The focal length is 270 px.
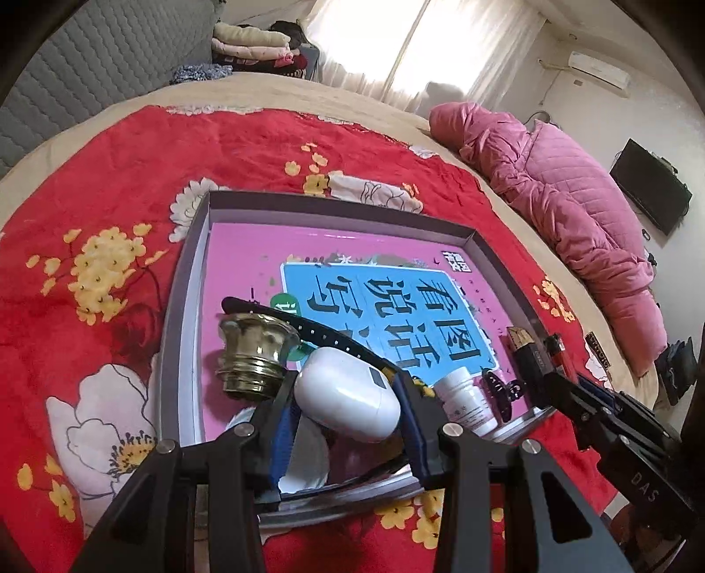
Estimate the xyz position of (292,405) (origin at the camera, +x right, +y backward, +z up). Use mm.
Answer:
(-22, -97, -37)

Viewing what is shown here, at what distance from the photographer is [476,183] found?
571mm

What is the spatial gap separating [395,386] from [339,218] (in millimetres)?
182

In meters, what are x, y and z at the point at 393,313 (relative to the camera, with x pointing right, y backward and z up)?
(0.033, -0.204, -0.004)

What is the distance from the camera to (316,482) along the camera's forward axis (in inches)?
3.84

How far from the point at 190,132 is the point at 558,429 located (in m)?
0.617

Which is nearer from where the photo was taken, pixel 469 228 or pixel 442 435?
pixel 442 435

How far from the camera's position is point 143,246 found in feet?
0.541

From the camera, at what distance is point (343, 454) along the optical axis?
0.127 metres

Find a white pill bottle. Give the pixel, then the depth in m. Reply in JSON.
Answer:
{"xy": [467, 399], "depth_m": 0.146}

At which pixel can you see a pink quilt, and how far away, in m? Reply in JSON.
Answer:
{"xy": [573, 221], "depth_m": 0.534}

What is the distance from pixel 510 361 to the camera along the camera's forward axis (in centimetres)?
21.7

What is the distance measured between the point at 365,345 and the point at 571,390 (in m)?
0.136

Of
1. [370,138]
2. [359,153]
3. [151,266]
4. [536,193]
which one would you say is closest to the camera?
[151,266]

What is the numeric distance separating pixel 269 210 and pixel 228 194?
3.9 cm

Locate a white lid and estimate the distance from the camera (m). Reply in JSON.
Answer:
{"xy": [308, 454], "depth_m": 0.105}

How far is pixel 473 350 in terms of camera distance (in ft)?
0.685

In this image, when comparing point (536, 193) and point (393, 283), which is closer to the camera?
point (393, 283)

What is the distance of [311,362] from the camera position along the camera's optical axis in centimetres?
10.2

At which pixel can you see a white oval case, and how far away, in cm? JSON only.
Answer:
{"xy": [347, 401], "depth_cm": 8.8}

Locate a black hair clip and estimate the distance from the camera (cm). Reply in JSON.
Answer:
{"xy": [500, 390], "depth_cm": 17.6}

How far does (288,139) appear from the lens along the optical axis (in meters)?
0.347

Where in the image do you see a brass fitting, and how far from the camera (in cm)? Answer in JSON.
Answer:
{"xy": [253, 357], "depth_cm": 11.3}
